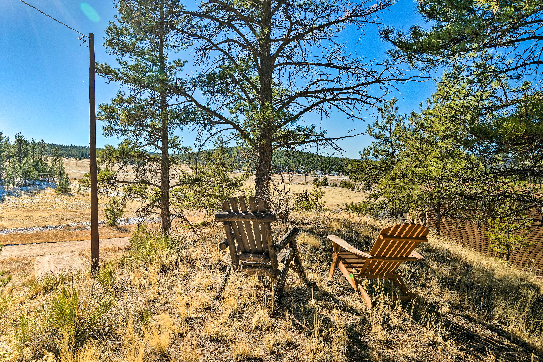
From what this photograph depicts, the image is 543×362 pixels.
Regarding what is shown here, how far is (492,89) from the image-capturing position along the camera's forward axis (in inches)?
159

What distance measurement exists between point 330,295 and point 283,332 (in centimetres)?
114

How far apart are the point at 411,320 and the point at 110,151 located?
30.4 feet

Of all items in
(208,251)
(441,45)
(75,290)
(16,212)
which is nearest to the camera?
(75,290)

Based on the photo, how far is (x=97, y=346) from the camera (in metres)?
2.23

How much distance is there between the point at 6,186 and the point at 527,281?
263 ft

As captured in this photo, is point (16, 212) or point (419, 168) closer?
point (419, 168)

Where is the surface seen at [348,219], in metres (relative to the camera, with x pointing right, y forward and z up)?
(3.08, 9.52, -1.54)

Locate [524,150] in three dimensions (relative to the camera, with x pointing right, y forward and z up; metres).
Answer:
(3.31, 3.12, 0.39)

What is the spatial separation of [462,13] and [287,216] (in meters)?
6.25

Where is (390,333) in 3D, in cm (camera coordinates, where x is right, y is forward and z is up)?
(128, 257, -165)

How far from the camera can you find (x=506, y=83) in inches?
180

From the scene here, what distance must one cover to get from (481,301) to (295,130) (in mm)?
4844

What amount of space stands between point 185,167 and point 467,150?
29715mm

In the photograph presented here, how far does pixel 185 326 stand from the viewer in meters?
2.59

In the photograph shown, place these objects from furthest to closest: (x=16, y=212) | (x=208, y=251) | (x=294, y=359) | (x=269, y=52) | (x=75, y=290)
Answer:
(x=16, y=212) > (x=269, y=52) > (x=208, y=251) > (x=75, y=290) > (x=294, y=359)

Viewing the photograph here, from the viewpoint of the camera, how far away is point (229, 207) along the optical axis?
10.2ft

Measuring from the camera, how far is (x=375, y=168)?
12.4 m

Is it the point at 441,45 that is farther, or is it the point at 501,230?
the point at 501,230

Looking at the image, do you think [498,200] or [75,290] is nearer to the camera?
[75,290]

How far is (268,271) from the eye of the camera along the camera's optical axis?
126 inches

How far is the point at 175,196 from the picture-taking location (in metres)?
10.0

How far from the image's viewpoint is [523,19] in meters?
2.98
